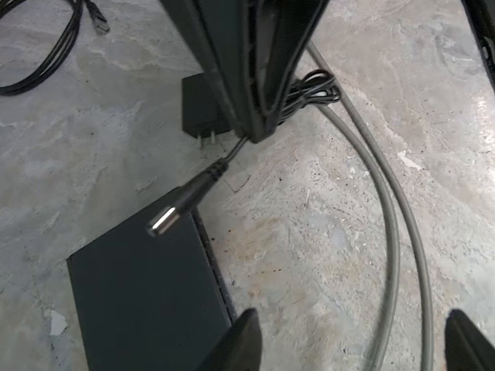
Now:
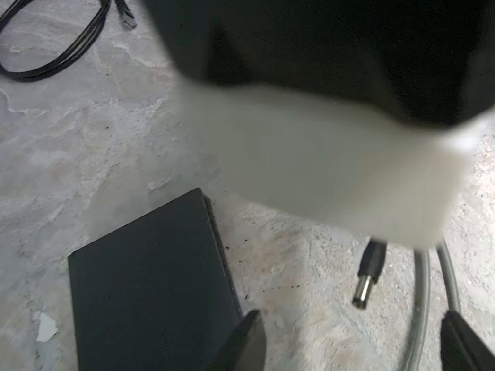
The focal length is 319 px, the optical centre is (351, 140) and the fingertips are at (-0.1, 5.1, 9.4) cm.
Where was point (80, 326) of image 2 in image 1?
[83, 319]
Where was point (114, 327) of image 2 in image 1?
[114, 319]
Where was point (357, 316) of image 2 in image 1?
[335, 293]
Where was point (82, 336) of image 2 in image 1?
[85, 328]
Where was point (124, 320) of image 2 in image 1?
[122, 311]
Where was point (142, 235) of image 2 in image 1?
[132, 232]
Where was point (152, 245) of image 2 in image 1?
[142, 242]
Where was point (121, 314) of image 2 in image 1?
[119, 307]
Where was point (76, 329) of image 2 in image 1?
[80, 322]
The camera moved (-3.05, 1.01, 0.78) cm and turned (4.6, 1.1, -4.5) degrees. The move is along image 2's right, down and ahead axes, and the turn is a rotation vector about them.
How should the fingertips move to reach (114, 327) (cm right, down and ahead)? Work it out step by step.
Same point in image 1: (114, 319)
Lens distortion: small
With the camera's turn undone = (114, 319) rotated by (-4.6, -1.1, 4.5) degrees = (77, 336)
Parallax in x = 77 - 114 = -37 px
Pixels from centre = 77 - 351 = -274 px
Depth = (focal length * move right - pixels from centre * move ahead) / parallax = (319 * (-3.05) - (-274) * 0.78) / (-37) = (-972.95 - (-213.72)) / (-37) = -759.23 / (-37) = 20.5 cm
Right of the camera ≈ -15.3 cm
Down from the camera ≈ 11.3 cm
From the fingertips = (right, down, depth) - fingertips = (-15.3, 11.3, 20.5) - (-0.1, 5.1, 9.4) = (-15.2, 6.2, 11.1) cm
Would closing now pinch that exact spot? no
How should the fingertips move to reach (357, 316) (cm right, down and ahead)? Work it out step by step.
Same point in image 1: (335, 293)
Lens distortion: small
With the camera's turn undone = (335, 293) rotated by (-4.6, -1.1, 4.5) degrees = (314, 324)
Parallax in x = 314 - 357 = -43 px
Pixels from centre = 314 - 351 = -37 px
Depth = (focal length * move right - pixels from centre * move ahead) / parallax = (319 * (-3.05) - (-37) * 0.78) / (-43) = (-972.95 - (-28.86)) / (-43) = -944.09 / (-43) = 22.0 cm
Right of the camera ≈ 0.5 cm
Down from the camera ≈ 11.4 cm
From the fingertips = (right, down, depth) - fingertips = (0.5, 11.4, 22.0) - (-0.1, 5.1, 9.4) = (0.6, 6.3, 12.6) cm
Would closing now pinch that exact spot? no
